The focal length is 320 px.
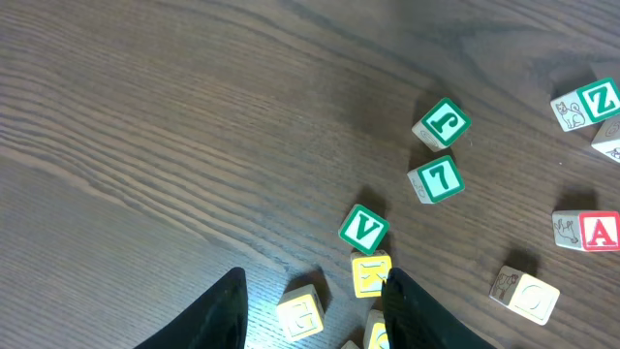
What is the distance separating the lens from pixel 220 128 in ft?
0.961

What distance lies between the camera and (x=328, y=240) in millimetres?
278

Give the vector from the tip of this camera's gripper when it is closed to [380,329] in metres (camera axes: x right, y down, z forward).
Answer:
(0.053, 0.084, 0.144)

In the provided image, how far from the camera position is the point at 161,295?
28.3 cm

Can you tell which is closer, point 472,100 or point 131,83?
point 472,100

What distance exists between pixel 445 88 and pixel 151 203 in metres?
0.289

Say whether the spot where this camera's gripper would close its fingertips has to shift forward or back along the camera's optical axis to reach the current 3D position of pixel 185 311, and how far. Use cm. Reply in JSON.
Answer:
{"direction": "back", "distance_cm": 2.5}

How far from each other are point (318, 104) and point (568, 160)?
22.5cm

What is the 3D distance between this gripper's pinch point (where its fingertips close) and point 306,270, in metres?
0.189

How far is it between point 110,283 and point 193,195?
0.111 metres

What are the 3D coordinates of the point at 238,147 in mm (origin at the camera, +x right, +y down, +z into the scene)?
(-68, -25, 290)

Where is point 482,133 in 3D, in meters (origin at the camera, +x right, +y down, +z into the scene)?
(0.152, -0.037, 0.278)

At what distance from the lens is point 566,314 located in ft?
0.858

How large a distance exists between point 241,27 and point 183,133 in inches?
4.53

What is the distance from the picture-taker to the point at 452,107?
252 millimetres

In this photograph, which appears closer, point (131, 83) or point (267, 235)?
point (267, 235)

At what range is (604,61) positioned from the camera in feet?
0.908

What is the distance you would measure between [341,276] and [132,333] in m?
0.196

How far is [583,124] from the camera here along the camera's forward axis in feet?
0.830

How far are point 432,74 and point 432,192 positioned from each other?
113 mm

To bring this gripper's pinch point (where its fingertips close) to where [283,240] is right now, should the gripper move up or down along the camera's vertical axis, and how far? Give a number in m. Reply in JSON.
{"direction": "down", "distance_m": 0.025}

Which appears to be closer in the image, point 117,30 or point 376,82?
point 376,82

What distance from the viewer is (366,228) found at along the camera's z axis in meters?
0.247

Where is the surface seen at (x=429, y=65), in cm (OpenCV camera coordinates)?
(10.7, -10.0, 28.6)

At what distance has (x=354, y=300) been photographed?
0.895ft
